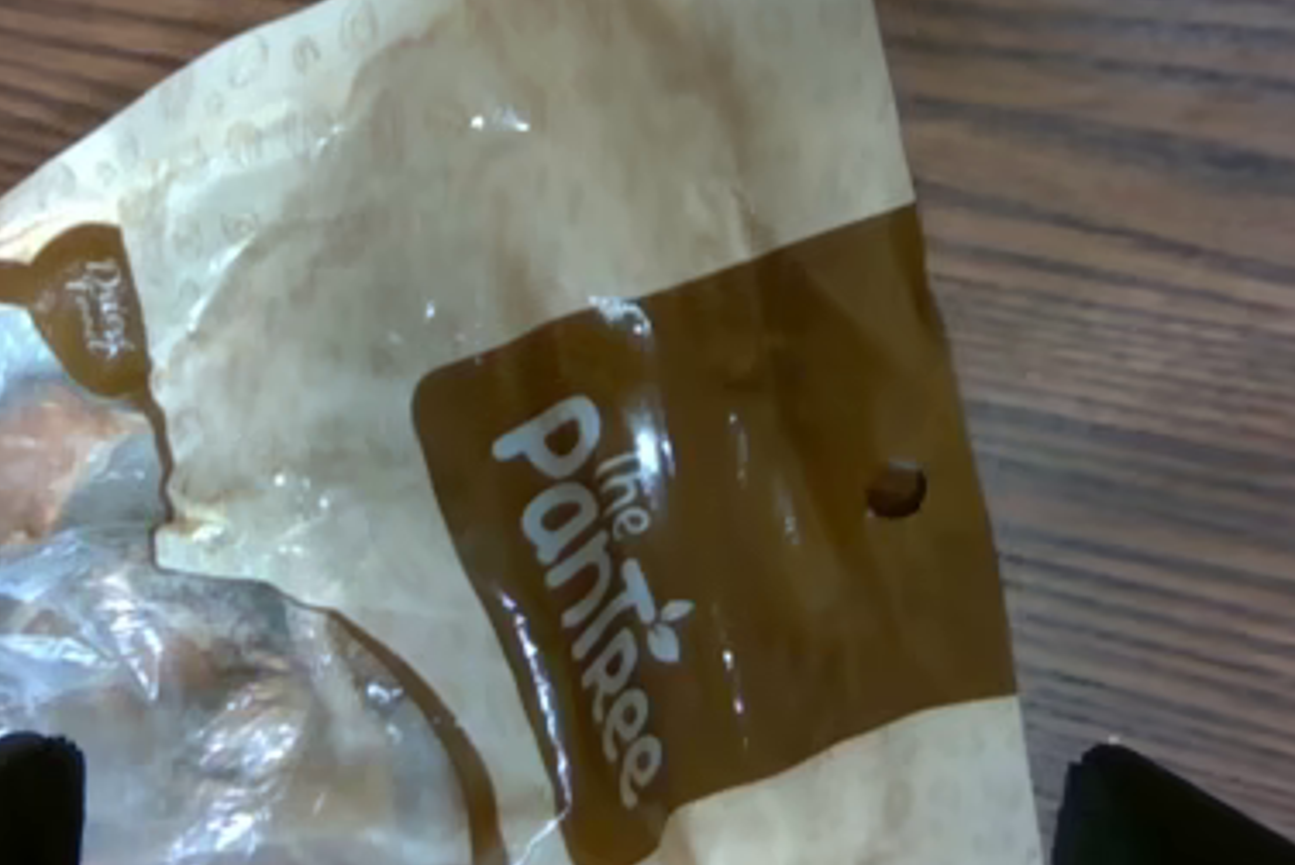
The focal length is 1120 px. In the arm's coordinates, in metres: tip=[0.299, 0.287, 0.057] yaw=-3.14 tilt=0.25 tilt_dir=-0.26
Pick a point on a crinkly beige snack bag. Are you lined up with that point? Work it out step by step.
Crinkly beige snack bag: pixel (373, 466)
Spot straight below the gripper: (662, 559)
Error right in the picture ~ -0.033 m
Error up in the picture ~ 0.012 m
Picture right, in the arm's axes = (cos(yaw), sin(yaw)) = (cos(-3.14), sin(-3.14)) = (-1.000, -0.002)
Picture up, in the arm's axes = (-sin(yaw), cos(yaw)) = (0.002, -1.000)
Move = error right * picture right + error up * picture up = -0.033 * (-1.000, -0.002) + 0.012 * (0.002, -1.000) = (0.033, -0.012) m
Goal = tip + move = (0.299, 0.287) + (0.033, -0.012) = (0.332, 0.275) m
Length of the move = sqrt(0.033**2 + (-0.012)**2) = 0.035 m
Lined up (within 0.02 m)? 0.035 >= 0.02, so no
